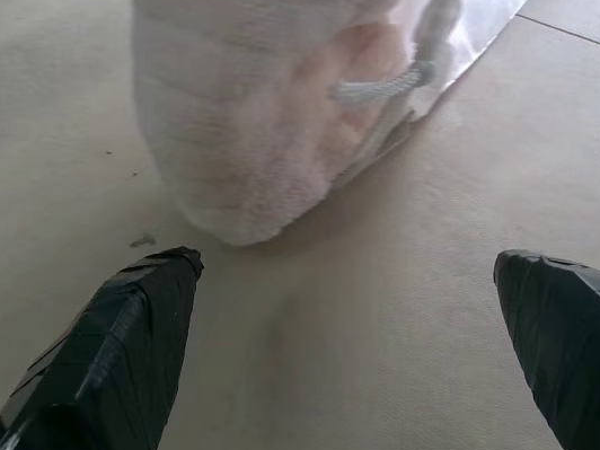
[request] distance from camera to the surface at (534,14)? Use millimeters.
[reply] 244 millimeters
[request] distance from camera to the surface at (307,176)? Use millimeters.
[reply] 135 millimeters
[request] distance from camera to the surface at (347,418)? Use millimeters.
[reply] 110 millimeters
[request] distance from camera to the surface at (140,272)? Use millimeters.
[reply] 79 millimeters
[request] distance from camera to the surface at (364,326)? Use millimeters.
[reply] 127 millimeters
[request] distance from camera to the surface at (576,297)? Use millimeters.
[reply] 73 millimeters
